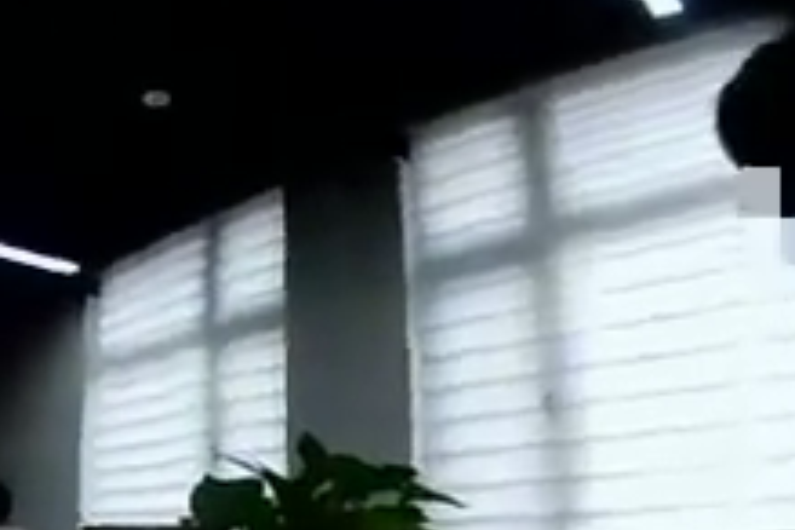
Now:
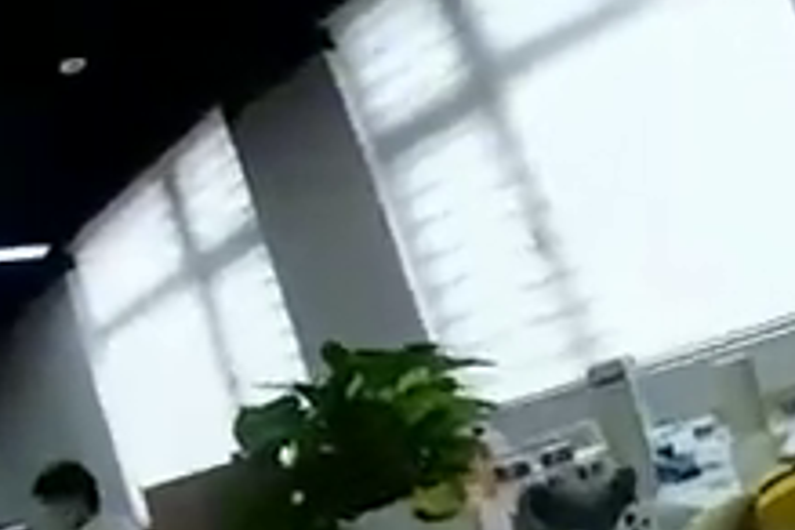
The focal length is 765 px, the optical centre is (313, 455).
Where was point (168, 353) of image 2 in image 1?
[159, 405]
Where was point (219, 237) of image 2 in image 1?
[242, 310]
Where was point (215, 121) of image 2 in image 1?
[274, 198]
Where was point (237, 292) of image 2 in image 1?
[243, 368]
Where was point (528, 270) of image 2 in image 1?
[531, 429]
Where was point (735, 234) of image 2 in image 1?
[739, 446]
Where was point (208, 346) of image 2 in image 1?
[200, 411]
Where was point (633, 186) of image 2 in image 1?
[654, 375]
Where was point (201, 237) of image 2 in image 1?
[225, 304]
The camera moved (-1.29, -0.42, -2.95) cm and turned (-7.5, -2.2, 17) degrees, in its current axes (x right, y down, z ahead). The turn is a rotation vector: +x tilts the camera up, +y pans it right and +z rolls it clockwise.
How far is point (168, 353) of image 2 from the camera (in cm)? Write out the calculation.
In image 1: (159, 405)
Lens distortion: small
Corrected for the turn = (159, 405) rotated by (7.5, 2.2, -17) degrees = (164, 349)
Shift in x = 164 - 168 = -4 px, too small to triangulate
Depth ≈ 403.6 cm
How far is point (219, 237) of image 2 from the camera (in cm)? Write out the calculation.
In image 1: (242, 310)
Lens distortion: small
Corrected for the turn = (242, 310) rotated by (7.5, 2.2, -17) degrees = (214, 229)
Shift in y = 229 - 237 = -8 px, too small to triangulate
Depth ≈ 357.6 cm
